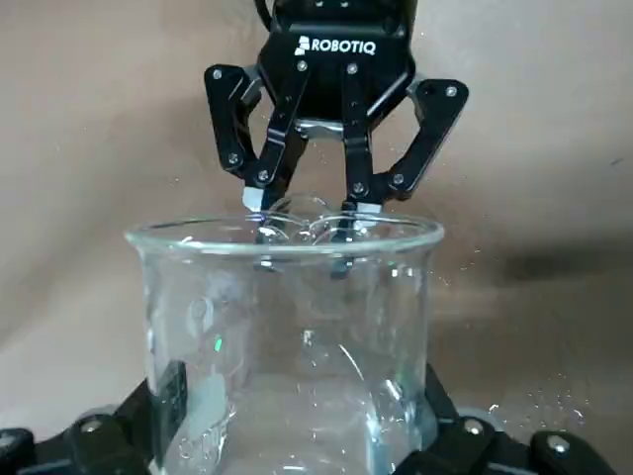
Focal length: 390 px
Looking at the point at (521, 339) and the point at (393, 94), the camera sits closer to the point at (393, 94).
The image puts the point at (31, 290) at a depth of 37 cm.
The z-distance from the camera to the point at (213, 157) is 37 cm.
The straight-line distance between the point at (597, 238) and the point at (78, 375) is 47 cm.
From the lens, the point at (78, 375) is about 35 cm away.
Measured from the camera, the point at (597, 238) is 32 cm away.
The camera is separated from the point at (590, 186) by 33 cm.
